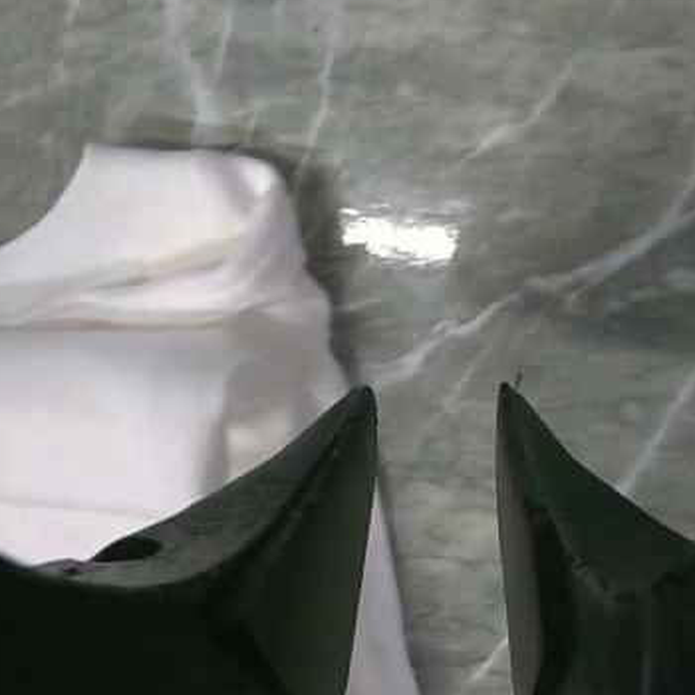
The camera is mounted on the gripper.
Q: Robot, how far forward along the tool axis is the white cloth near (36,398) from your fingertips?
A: 2.7cm
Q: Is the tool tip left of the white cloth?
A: No
